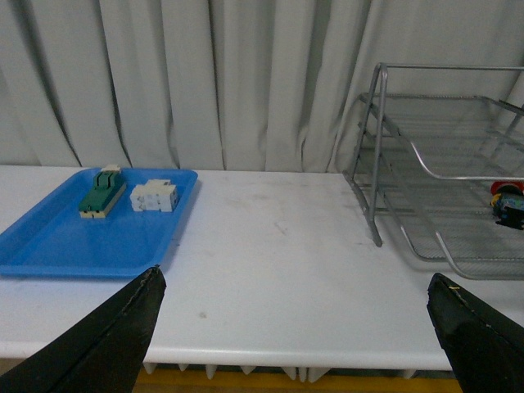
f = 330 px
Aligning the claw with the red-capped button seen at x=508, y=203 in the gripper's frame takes 0.313 m to the right and 0.144 m down.
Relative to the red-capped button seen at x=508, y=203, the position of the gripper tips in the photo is lower.
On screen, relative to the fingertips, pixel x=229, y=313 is lower.
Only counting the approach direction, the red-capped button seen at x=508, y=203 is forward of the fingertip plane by 0.287 m.
